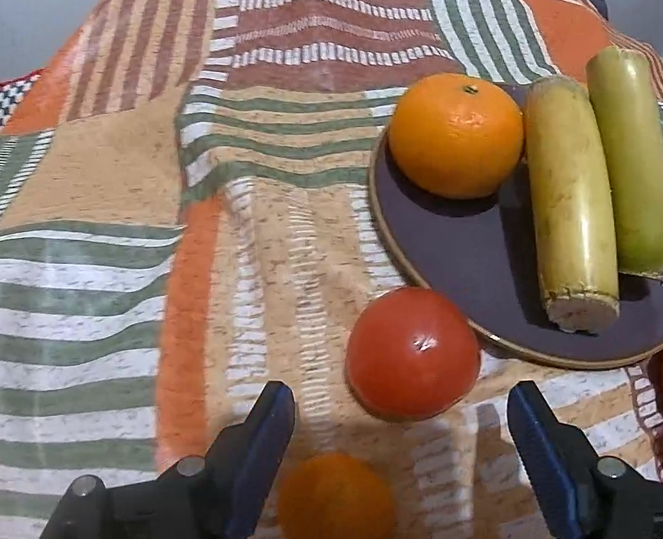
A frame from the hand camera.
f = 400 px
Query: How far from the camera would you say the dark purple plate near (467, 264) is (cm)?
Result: Around 16 centimetres.
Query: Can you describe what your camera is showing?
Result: Two dark gripper fingers reach over a patchwork-patterned cloth toward a red tomato, with an orange round object between them and a dark plate nearby holding an orange and two thick yellow-green stalks.
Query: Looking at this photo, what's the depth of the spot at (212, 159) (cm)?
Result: Around 19 centimetres.
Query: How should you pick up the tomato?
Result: Close the gripper gently around its sides so that its soft skin isn't crushed.
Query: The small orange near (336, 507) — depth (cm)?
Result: Around 10 centimetres.
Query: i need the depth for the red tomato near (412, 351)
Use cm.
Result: Around 12 centimetres.
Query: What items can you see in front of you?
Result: Tomato, orange fruits, plate, two pale green-yellow stalk pieces, patterned cloth
